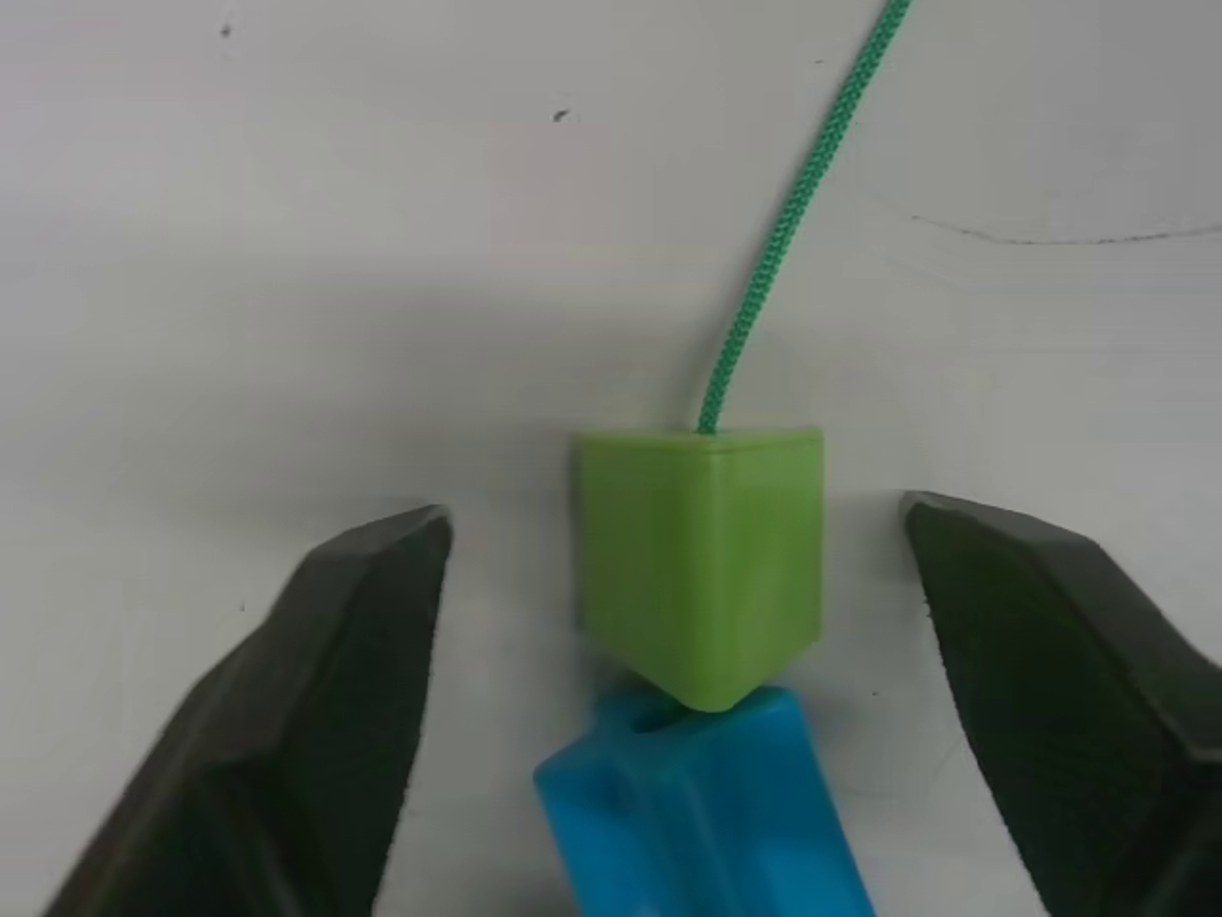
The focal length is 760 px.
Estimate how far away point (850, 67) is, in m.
0.091
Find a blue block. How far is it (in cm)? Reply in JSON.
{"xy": [707, 805], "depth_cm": 8.4}
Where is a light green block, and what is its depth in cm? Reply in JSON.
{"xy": [705, 562], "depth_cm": 8.1}
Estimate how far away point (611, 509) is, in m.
0.091
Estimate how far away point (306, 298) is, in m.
0.099
